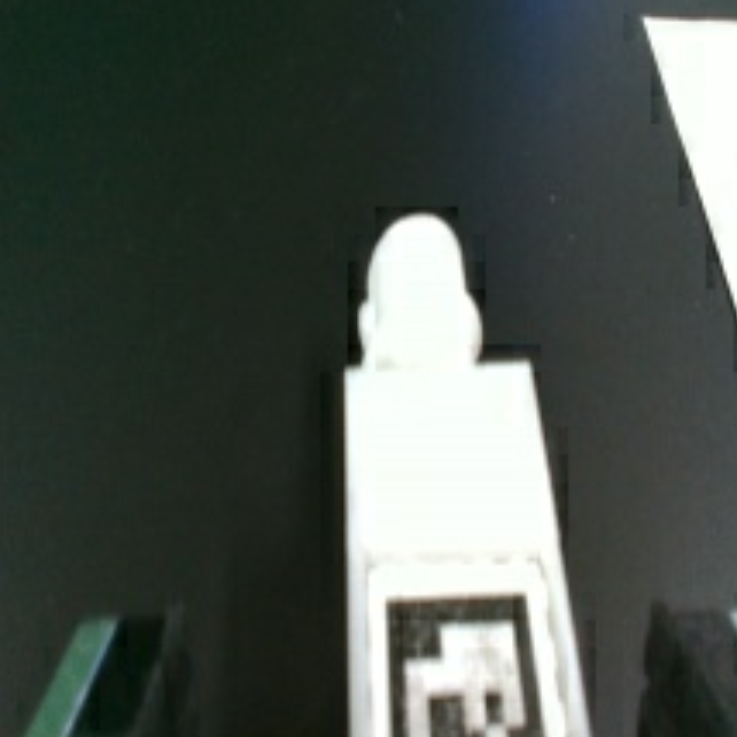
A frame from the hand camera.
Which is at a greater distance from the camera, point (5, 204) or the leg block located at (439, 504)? point (5, 204)
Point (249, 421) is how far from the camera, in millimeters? approx. 118 mm
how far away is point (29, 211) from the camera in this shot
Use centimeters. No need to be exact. approx. 14 cm
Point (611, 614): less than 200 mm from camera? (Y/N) Y
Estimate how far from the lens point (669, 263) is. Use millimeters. approx. 139 mm
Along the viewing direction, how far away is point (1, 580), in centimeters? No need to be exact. approx. 10 cm
